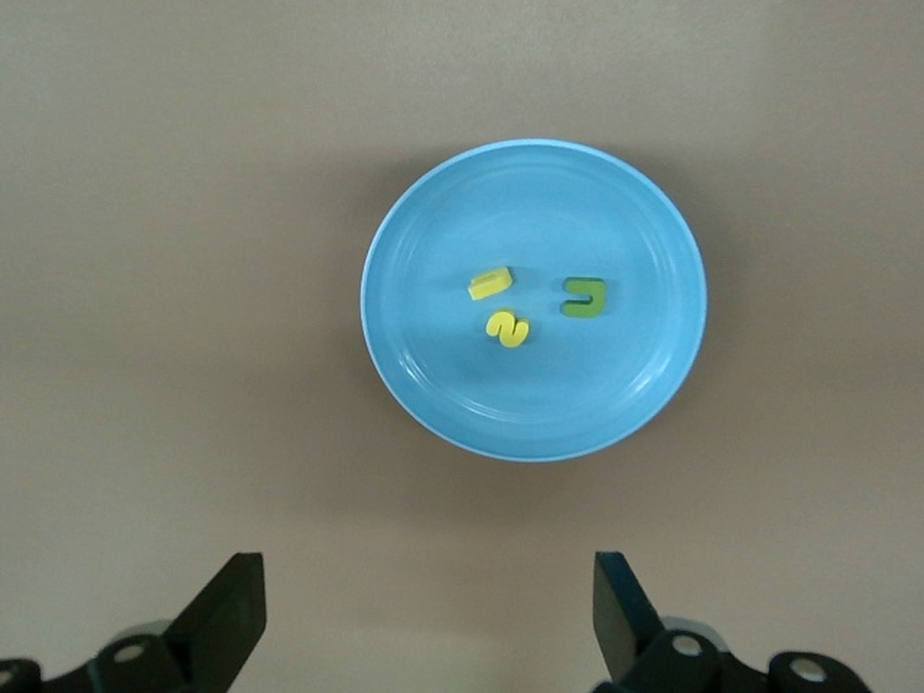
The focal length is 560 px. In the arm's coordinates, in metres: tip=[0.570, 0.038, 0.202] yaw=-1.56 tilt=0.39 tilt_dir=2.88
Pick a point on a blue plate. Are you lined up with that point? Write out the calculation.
Blue plate: pixel (553, 210)
Spot straight below the gripper: (485, 307)
Offset right in the image: about 0.038 m
Offset up in the image: about 0.059 m
Image right, in the arm's axes = (cos(yaw), sin(yaw)) = (cos(-1.56), sin(-1.56)) = (0.011, -1.000)
Image up, in the arm's axes = (-sin(yaw), cos(yaw)) = (1.000, 0.011)
Move = offset right * image right + offset up * image up = 0.038 * (0.011, -1.000) + 0.059 * (1.000, 0.011) = (0.059, -0.037) m
New position = tip + move = (0.570, 0.038) + (0.059, -0.037) = (0.629, 0.001) m
Length of the move = sqrt(0.059^2 + (-0.037)^2) = 0.070 m
Lined up (within 0.02 m)? 0.070 >= 0.02, so no
